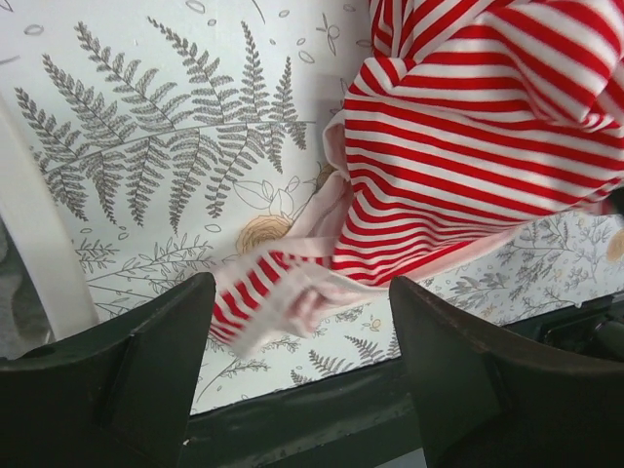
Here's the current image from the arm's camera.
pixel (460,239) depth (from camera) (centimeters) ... 21
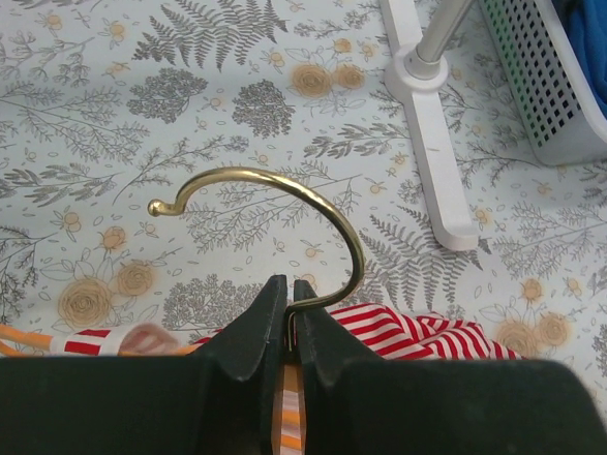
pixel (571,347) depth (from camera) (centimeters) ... 37
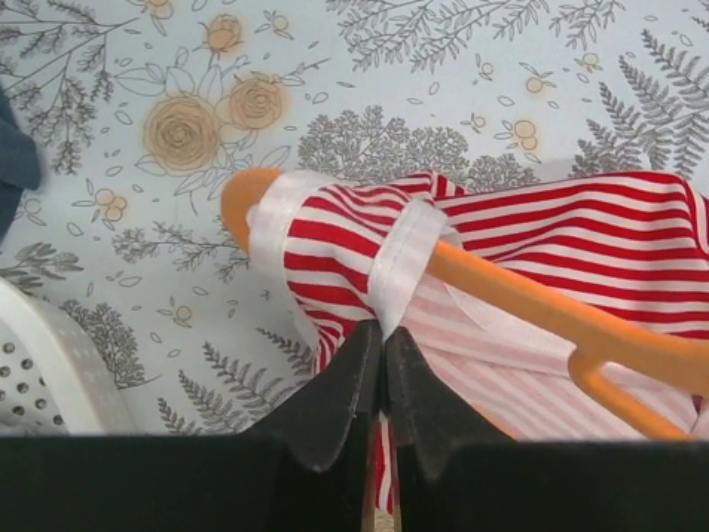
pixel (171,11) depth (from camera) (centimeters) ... 30
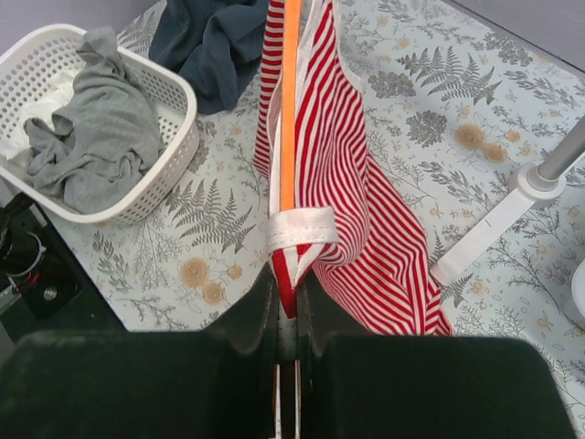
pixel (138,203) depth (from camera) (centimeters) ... 47
